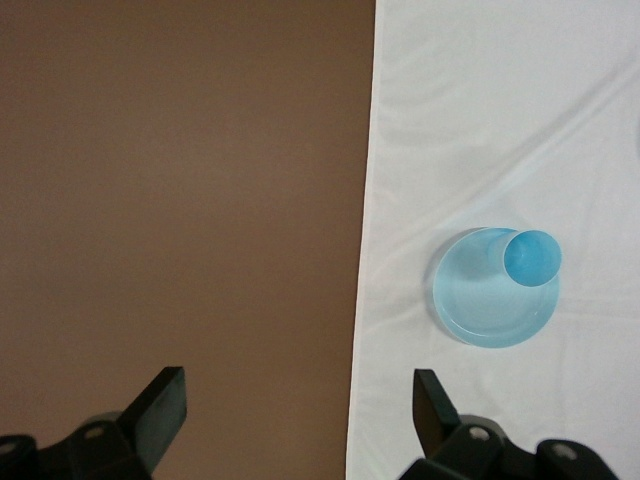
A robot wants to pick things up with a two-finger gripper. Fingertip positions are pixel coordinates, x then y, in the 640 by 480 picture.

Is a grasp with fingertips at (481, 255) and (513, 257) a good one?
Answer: Yes

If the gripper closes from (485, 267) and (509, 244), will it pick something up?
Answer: No

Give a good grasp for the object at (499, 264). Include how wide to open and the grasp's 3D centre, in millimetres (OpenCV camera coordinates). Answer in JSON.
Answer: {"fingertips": [[487, 247], [508, 251]], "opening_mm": 30, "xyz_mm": [244, 7, 538]}

